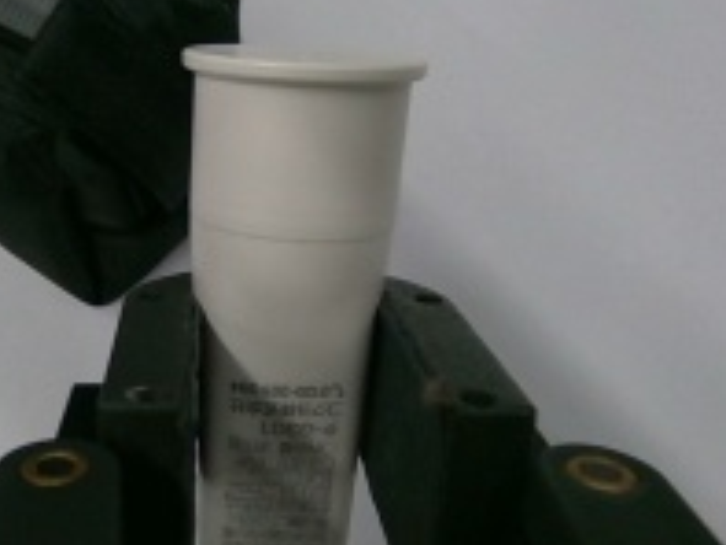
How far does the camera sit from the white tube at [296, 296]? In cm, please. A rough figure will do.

Approximately 9 centimetres

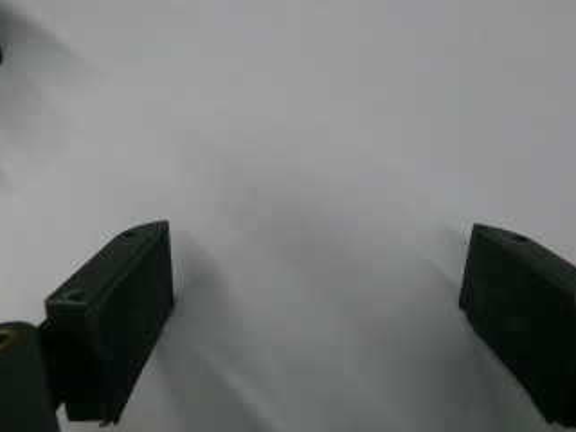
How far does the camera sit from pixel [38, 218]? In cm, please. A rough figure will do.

Approximately 11 centimetres

